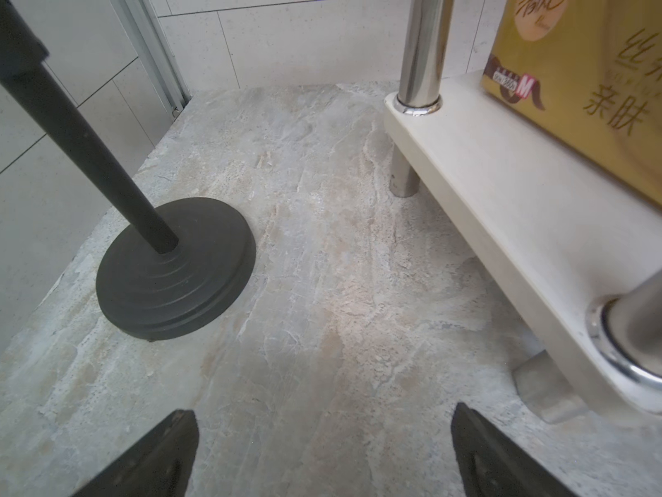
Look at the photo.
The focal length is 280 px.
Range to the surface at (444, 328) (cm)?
About 16.0 centimeters

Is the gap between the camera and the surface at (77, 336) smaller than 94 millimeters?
No

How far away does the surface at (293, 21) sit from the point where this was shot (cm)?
About 34.3 centimeters

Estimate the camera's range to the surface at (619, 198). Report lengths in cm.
About 12.6 centimeters

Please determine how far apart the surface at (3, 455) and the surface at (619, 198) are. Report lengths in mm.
About 330 millimeters

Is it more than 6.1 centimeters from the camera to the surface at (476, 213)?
Yes

